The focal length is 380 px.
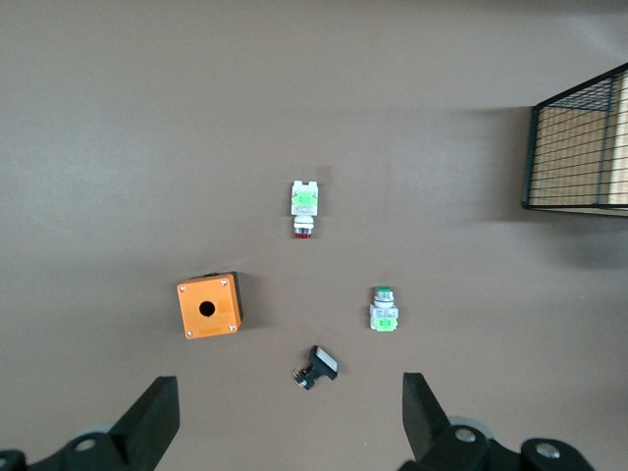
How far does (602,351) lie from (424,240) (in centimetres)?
34.8

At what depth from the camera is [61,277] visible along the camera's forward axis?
22.39 inches

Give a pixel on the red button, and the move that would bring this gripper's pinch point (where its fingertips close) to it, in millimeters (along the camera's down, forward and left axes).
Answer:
[305, 206], offset (-110, 384, 6)

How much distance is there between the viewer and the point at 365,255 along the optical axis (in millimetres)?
584

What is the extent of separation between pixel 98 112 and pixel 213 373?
0.427 m

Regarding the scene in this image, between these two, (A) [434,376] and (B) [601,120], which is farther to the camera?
(A) [434,376]

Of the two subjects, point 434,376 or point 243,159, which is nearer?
point 243,159

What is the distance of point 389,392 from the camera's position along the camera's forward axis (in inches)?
23.72

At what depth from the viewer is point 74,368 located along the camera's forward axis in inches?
22.85

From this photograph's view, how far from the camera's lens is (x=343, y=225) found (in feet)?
1.900

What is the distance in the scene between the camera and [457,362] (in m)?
0.603

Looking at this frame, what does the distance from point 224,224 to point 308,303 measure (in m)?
0.176

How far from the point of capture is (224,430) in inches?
23.54

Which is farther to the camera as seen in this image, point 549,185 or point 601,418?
point 601,418

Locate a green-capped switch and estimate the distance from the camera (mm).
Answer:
[383,309], 564 mm

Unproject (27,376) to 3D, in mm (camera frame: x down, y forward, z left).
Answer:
(210, 579, 444)

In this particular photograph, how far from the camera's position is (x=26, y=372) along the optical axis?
1.896 feet

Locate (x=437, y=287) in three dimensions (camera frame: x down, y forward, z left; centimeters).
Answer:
(7.4, 59.2, -18.7)

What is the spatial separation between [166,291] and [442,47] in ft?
1.817
